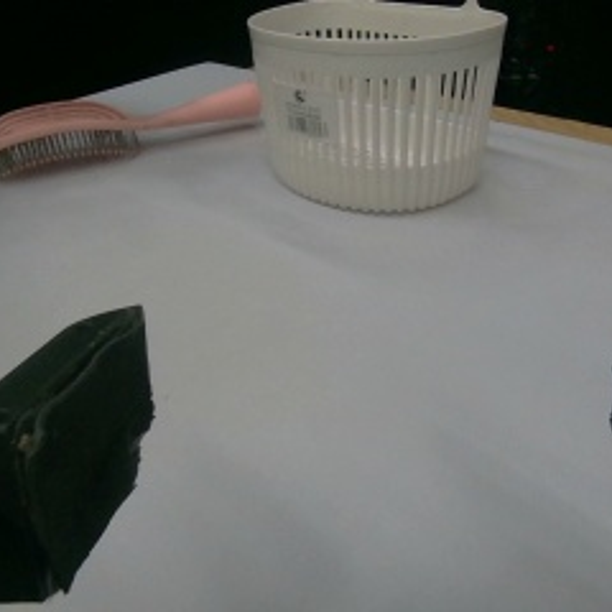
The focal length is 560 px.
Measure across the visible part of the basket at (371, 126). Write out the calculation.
Actual size ≈ 13.8 cm
Edge pixels: (261, 105), (490, 105)
Size in pixels = 490 - 261 = 229 px
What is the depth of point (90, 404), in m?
0.073
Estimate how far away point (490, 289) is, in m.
0.277
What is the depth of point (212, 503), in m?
0.186
